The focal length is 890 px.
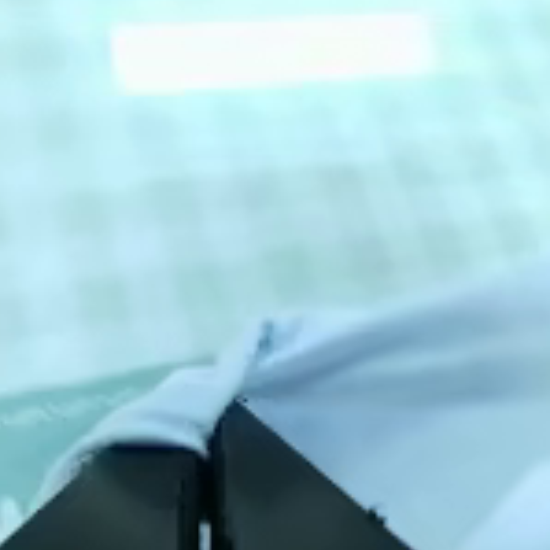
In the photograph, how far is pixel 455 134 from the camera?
84.6 cm

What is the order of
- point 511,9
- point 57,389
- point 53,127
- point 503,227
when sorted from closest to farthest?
1. point 57,389
2. point 53,127
3. point 503,227
4. point 511,9

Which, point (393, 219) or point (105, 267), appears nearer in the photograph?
point (105, 267)

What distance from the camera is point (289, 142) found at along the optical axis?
777 millimetres

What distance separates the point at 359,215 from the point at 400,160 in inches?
3.05

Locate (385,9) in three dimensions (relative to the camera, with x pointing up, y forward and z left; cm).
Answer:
(26.1, 88.2, -10.8)

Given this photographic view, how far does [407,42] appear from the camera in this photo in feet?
2.869

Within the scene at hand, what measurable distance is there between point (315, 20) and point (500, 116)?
0.661 ft

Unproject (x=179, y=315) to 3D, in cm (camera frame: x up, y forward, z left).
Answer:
(-3.1, 67.0, 7.3)

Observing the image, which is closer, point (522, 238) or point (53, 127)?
point (53, 127)

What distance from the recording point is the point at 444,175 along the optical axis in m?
0.820

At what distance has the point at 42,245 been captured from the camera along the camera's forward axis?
2.148ft

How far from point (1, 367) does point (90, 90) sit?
253 millimetres

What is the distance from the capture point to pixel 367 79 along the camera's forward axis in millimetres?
838

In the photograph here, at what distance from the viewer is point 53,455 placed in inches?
23.25

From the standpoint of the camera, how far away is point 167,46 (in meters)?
0.774

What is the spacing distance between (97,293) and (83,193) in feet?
0.283

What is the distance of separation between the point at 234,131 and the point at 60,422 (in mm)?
299

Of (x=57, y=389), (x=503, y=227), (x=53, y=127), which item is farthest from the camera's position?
(x=503, y=227)

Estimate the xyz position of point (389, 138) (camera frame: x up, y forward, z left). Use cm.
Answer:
(12.4, 81.7, -10.3)

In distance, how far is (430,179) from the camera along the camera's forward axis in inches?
32.03

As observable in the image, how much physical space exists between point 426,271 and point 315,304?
0.114m

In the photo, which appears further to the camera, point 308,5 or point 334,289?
point 308,5
